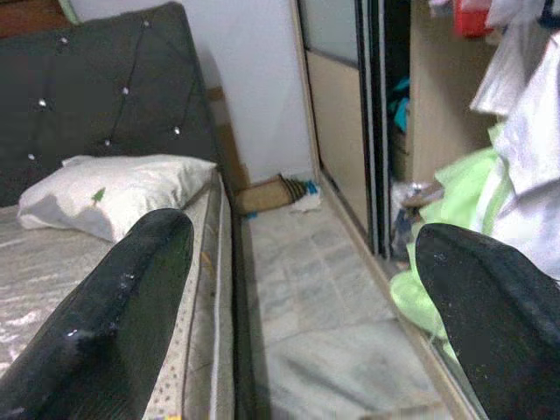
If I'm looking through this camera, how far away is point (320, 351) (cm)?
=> 101.5
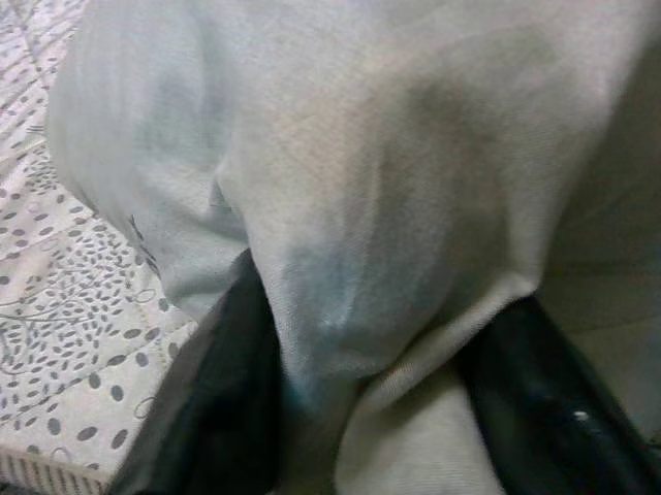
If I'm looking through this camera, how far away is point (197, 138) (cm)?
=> 9.0
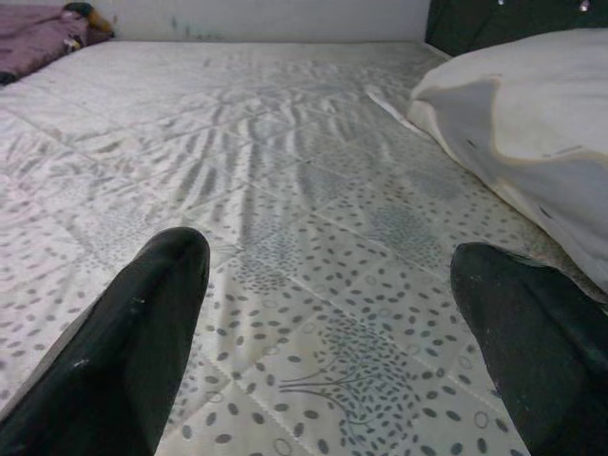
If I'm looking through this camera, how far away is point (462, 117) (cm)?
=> 52.3
